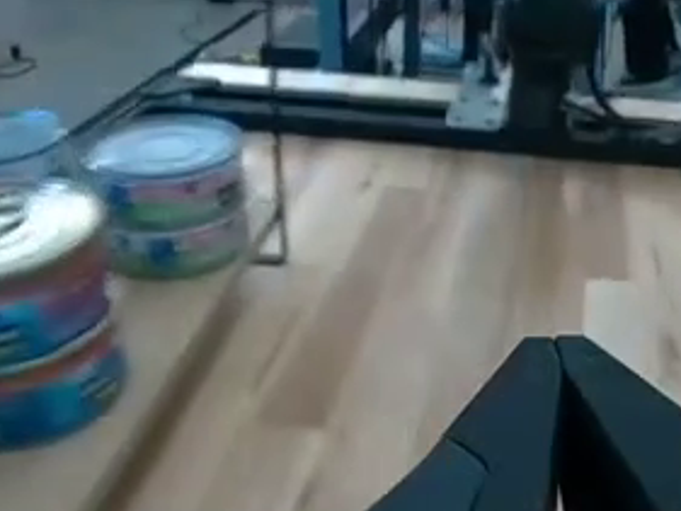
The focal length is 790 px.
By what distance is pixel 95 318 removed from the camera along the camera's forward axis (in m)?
0.347

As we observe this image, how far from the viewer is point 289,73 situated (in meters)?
0.898

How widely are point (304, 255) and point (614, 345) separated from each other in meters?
0.224

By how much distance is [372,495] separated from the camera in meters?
0.371

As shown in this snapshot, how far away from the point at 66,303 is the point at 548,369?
0.899ft

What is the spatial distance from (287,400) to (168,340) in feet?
0.230

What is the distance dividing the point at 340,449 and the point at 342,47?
5.220 feet

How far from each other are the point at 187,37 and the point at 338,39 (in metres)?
2.302

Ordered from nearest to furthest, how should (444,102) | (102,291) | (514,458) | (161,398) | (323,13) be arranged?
(514,458)
(102,291)
(161,398)
(444,102)
(323,13)

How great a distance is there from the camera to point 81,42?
152.12 inches

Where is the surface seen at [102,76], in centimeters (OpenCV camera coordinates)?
(-95.9, -74.6, 347.5)

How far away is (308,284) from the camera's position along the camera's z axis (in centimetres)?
53.2

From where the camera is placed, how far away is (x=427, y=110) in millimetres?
754

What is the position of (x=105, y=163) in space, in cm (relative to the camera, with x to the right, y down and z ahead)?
(-12.1, -4.9, 44.4)

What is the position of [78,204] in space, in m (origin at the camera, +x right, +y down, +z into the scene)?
(-0.108, -0.022, 0.358)

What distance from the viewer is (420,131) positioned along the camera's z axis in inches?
28.49

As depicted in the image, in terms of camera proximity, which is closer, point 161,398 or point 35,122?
point 161,398

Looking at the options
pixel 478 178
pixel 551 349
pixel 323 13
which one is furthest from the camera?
pixel 323 13

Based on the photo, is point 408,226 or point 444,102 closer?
point 408,226

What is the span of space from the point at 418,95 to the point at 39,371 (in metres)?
0.539

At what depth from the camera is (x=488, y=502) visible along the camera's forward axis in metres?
0.061

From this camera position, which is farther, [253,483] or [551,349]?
[253,483]

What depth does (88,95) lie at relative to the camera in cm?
328.4
